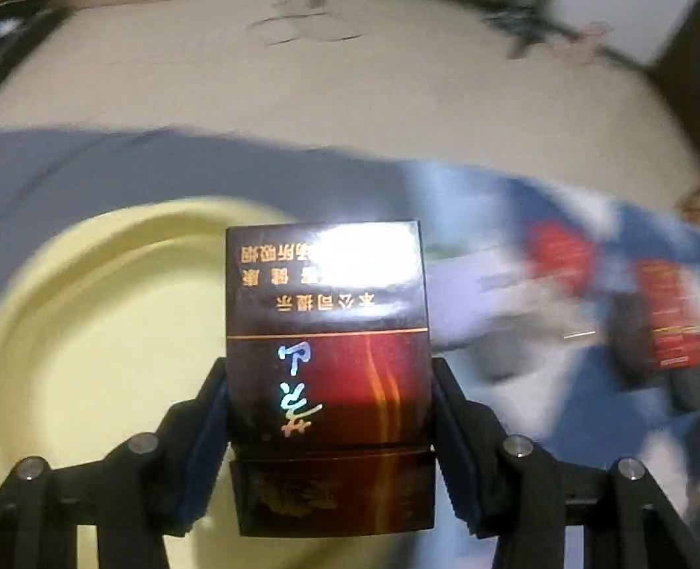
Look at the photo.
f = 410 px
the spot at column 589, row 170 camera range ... 1223 mm.
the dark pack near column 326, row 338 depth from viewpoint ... 104 mm.
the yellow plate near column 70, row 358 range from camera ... 227 mm.
